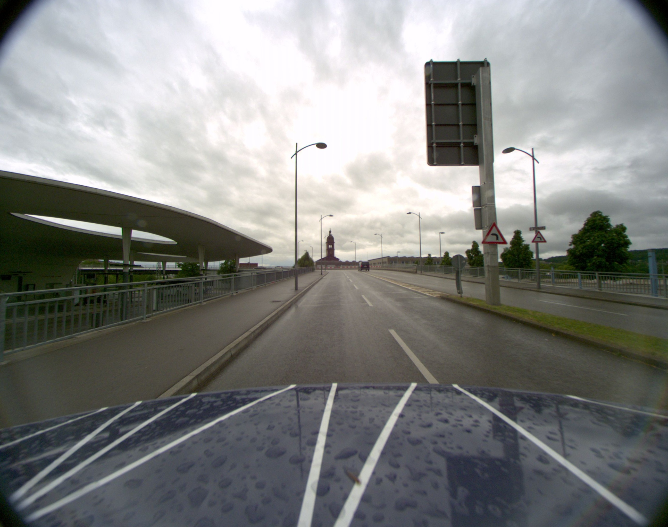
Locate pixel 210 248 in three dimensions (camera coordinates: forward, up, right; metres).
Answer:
(28.78, 2.13, -15.35)

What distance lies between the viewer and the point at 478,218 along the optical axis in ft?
25.7

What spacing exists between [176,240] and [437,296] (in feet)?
85.6

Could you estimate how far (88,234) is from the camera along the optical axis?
2172cm

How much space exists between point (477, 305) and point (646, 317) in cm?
513

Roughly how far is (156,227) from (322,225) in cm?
2042

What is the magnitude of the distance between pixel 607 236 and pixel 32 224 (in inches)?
1475

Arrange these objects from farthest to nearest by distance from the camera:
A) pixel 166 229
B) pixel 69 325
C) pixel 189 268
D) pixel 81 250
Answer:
pixel 189 268 → pixel 81 250 → pixel 166 229 → pixel 69 325

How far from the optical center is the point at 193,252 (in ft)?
109

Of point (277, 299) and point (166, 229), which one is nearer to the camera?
point (277, 299)

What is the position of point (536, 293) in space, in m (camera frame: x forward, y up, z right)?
(13.53, -1.56, 11.62)

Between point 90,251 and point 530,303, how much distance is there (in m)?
44.3

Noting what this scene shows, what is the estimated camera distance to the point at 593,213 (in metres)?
13.7

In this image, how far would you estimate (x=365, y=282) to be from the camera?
19497 mm

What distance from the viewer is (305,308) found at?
9088 mm

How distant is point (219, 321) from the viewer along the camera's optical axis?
640 centimetres

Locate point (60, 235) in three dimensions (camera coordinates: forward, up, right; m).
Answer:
(20.47, 2.71, -24.01)

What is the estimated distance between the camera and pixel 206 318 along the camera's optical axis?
6.85 m

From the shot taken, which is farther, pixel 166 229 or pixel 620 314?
pixel 166 229

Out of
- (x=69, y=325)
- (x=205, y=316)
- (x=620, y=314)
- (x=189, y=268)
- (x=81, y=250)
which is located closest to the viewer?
(x=69, y=325)

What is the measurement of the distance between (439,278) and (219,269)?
218 ft

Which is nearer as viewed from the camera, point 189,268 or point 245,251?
point 245,251

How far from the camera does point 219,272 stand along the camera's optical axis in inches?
2827
